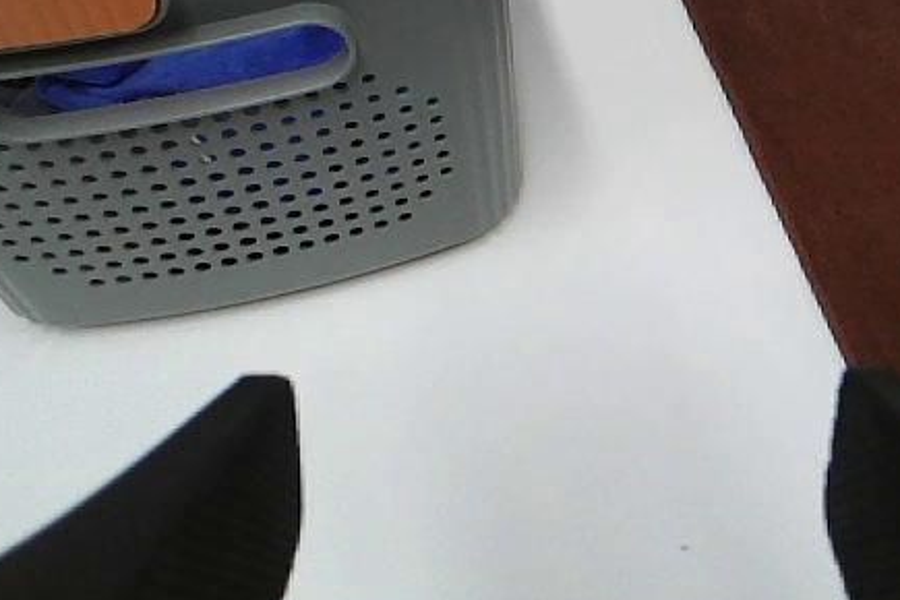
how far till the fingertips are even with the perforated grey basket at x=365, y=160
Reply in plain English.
266 millimeters along the approach axis.
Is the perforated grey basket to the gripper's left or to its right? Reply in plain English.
left
